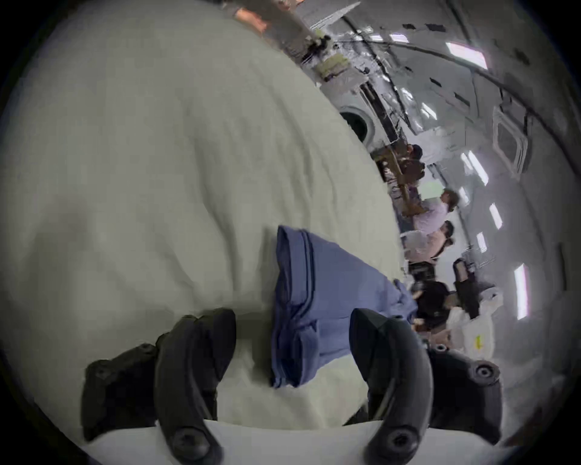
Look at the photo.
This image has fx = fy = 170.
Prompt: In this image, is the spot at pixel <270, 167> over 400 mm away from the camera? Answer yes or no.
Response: no

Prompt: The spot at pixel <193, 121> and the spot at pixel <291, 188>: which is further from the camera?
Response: spot at pixel <291, 188>

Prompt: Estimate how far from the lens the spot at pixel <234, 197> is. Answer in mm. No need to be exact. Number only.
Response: 120

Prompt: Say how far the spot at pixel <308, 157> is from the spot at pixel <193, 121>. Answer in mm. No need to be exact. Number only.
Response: 165

